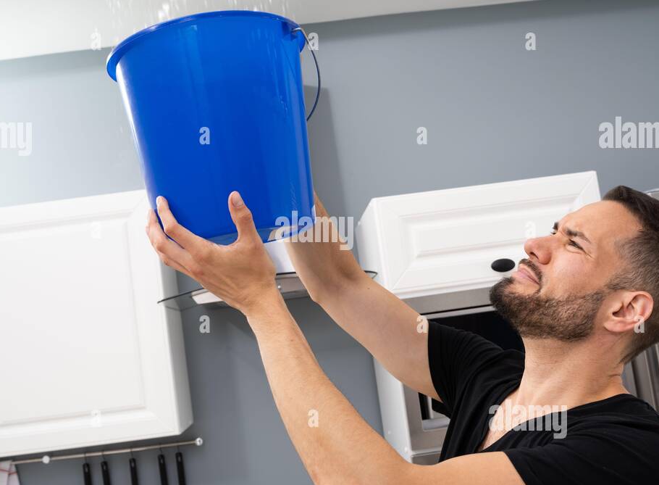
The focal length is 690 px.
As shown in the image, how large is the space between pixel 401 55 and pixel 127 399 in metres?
1.58

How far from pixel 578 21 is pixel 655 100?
42 cm

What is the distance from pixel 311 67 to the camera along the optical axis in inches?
99.6

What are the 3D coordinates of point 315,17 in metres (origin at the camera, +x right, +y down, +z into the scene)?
(-0.05, -0.82, 2.54)

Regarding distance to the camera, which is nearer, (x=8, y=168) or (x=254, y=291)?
(x=254, y=291)

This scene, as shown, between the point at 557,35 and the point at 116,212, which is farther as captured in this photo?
the point at 557,35

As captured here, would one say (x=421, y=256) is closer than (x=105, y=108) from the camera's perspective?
Yes

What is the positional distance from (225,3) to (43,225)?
3.00 feet

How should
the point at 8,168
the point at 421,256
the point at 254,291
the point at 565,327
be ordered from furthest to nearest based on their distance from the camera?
the point at 8,168, the point at 421,256, the point at 565,327, the point at 254,291

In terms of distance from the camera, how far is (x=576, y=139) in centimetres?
263

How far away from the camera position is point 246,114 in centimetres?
87

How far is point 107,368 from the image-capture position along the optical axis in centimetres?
203

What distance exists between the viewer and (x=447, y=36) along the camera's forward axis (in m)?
2.65

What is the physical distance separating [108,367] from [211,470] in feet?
1.92

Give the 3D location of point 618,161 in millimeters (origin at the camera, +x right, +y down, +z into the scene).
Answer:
(1077, -301, 2610)

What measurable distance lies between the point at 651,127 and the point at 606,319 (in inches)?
72.7

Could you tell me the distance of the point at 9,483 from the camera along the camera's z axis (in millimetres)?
2312

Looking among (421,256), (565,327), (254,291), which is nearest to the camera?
(254,291)

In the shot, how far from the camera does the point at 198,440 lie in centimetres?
236

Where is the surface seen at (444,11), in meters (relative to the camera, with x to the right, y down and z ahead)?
(0.43, -0.87, 2.65)

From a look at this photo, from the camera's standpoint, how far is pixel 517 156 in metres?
2.61

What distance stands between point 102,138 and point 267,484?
1.38 m

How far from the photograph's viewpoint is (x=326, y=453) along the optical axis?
741 mm
